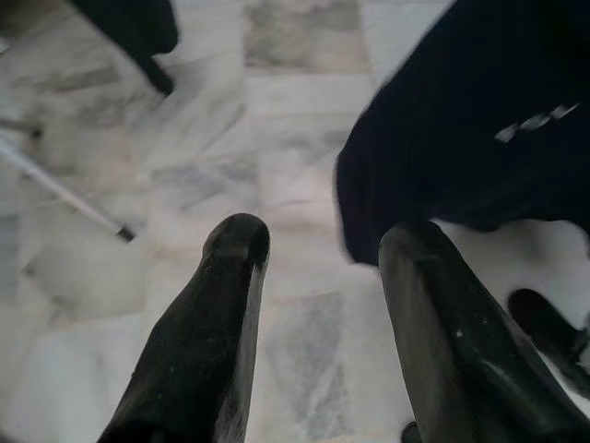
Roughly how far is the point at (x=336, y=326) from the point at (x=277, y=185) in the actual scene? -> They're about 0.319 m apart.
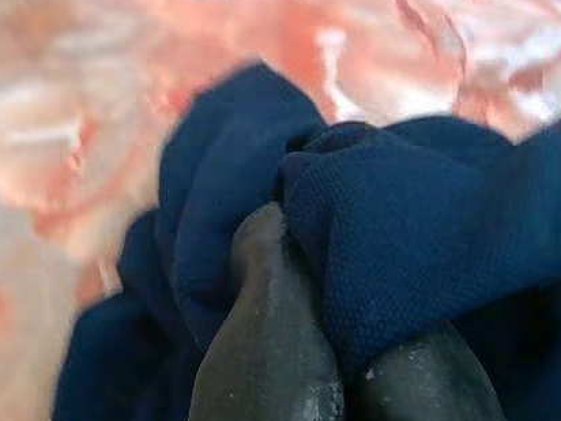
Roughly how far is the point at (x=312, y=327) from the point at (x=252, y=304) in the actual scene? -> They're about 0.007 m apart.
